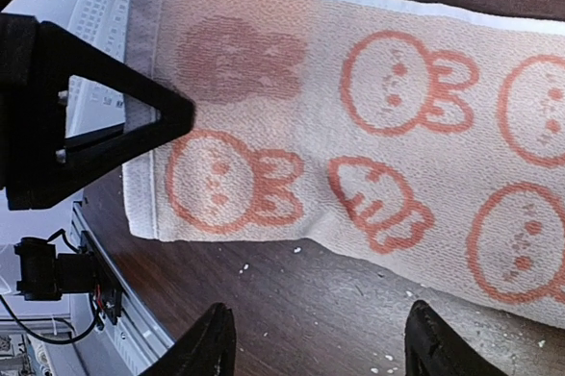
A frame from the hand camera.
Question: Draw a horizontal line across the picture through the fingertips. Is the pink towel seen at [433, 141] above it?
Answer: Yes.

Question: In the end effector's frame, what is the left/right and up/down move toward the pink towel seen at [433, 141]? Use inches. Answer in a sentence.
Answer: The alignment correction needed for the pink towel seen at [433, 141] in the gripper frame is 2.1 inches right and 1.2 inches up.

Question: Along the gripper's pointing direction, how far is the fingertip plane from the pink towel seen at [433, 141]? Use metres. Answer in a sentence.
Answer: The remaining forward travel before the fingers are even with the pink towel seen at [433, 141] is 0.071 metres.

